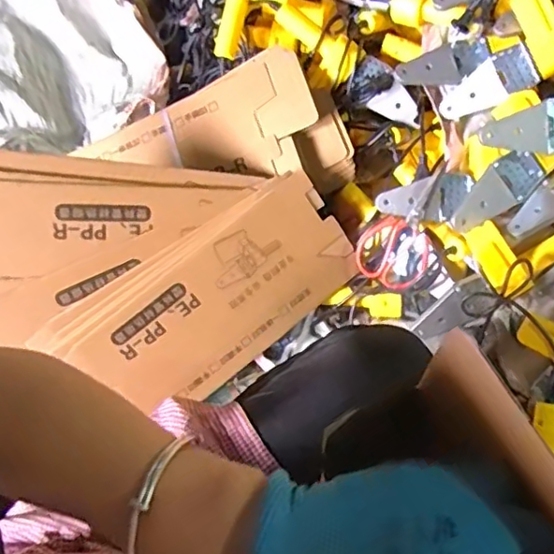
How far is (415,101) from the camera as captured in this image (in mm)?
909

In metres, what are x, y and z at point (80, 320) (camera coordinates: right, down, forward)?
(-0.268, 0.059, 0.811)

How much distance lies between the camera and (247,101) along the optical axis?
89.6 centimetres

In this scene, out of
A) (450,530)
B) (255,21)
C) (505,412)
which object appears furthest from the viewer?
(255,21)

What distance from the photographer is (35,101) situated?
1.237 meters

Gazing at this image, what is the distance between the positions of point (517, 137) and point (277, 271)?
0.381m

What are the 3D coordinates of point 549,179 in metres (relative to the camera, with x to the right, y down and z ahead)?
(0.382, -0.137, 0.799)

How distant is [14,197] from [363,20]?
0.586m

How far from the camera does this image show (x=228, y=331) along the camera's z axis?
2.847 feet

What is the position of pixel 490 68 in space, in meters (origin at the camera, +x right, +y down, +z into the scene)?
(0.302, -0.295, 0.808)

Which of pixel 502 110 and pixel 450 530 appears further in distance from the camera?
pixel 502 110

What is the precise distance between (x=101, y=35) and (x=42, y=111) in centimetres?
20.3

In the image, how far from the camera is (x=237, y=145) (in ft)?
2.939

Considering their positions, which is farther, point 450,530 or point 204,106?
point 204,106

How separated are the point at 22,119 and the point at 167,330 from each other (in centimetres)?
61.1

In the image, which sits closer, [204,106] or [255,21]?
[204,106]

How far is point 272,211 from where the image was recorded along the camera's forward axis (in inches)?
32.97

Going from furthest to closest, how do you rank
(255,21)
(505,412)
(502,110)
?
(255,21), (502,110), (505,412)

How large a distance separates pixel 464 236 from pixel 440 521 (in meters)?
0.646

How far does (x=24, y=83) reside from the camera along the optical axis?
1.213 m

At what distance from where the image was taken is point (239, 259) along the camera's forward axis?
0.842 metres

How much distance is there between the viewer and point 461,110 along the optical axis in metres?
0.843

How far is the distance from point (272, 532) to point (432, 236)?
0.751 metres
